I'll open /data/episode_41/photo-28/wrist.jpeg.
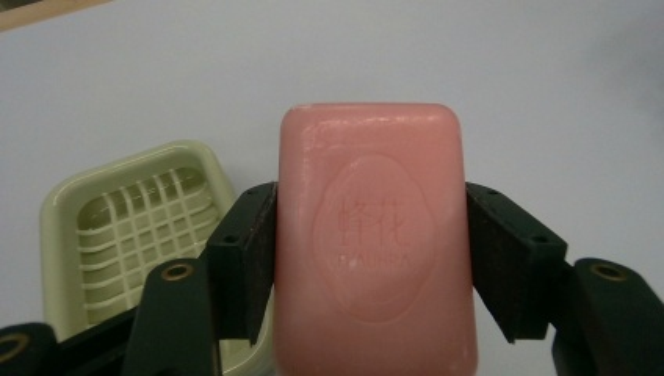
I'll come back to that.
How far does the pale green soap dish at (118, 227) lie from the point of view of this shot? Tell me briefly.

17.3 cm, roughly.

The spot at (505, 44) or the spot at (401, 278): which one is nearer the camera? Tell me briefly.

The spot at (401, 278), I think.

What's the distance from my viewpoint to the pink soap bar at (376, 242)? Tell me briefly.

Somewhere near 7.3 cm.

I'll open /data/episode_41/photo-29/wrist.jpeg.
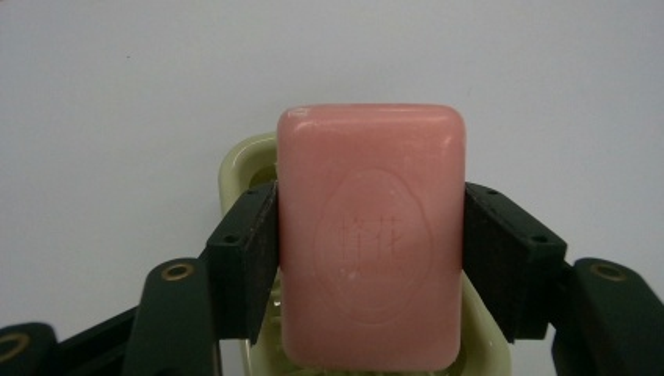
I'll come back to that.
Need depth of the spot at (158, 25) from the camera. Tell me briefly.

Estimated at 22.8 cm.

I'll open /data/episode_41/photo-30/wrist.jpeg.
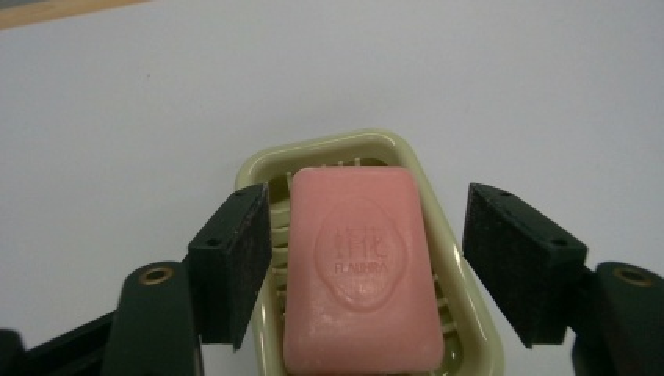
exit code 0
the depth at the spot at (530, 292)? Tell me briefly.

Depth: 7.0 cm.

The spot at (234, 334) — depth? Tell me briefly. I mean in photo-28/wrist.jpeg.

Depth: 6.9 cm.

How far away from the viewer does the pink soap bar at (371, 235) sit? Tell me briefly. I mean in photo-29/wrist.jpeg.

Roughly 7.8 cm.

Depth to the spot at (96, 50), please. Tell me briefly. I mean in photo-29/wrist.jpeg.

The spot at (96, 50) sits about 21.7 cm away.

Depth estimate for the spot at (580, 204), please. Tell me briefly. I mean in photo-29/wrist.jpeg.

Maybe 16.9 cm.

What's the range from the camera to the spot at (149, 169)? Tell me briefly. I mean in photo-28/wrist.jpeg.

It's about 18.0 cm away.

